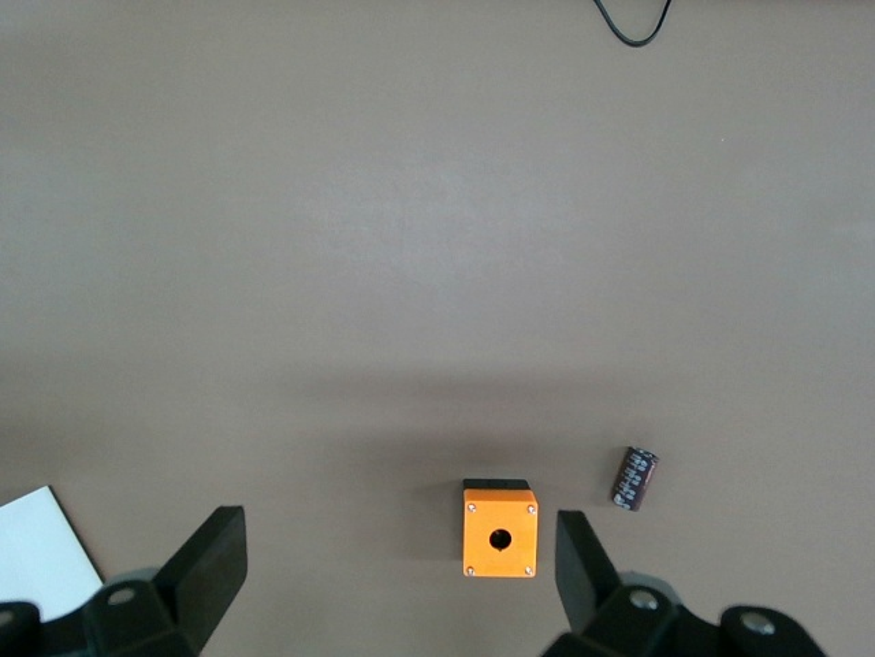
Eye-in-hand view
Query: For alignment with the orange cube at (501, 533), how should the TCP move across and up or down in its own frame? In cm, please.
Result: right by 7.5 cm, down by 18.9 cm
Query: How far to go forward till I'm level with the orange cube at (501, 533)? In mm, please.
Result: around 355 mm
